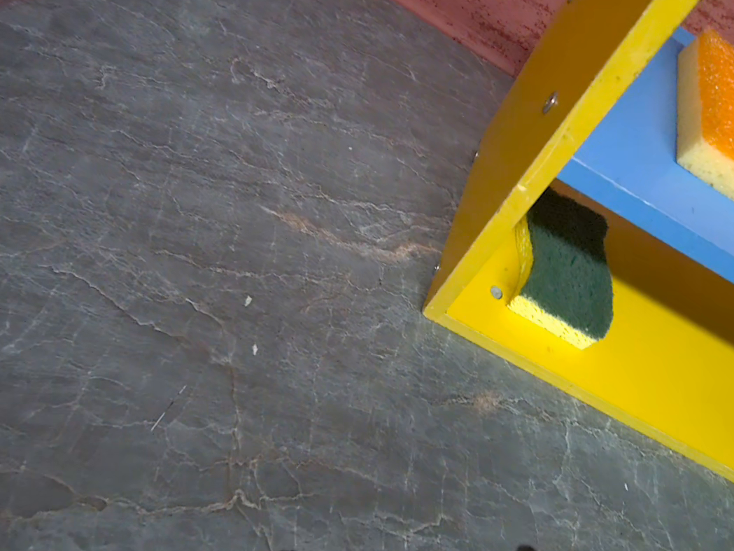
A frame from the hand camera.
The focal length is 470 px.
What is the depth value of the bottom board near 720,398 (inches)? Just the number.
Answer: 13.3
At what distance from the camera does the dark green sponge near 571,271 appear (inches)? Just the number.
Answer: 12.7
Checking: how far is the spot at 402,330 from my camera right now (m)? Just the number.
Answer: 0.303
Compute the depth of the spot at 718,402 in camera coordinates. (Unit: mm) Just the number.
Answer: 334
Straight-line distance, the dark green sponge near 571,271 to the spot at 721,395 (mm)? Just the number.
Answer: 156
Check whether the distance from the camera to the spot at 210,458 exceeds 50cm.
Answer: Nope
